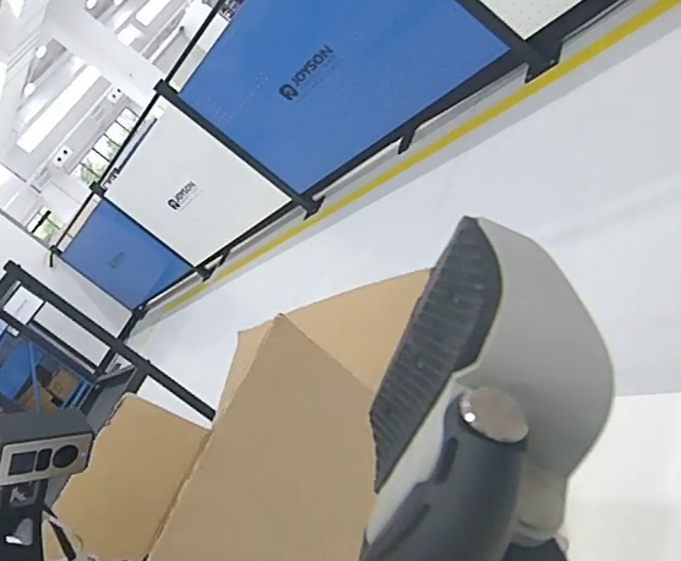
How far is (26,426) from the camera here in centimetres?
36.0

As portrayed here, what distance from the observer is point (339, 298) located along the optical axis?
574 mm

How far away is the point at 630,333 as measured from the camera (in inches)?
52.08

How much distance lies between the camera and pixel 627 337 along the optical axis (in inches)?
52.05

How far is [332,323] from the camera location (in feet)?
1.85

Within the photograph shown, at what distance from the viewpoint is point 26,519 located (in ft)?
1.20

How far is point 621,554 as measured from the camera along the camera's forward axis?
0.47 m

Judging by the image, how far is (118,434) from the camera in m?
0.65

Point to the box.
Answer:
(260, 461)
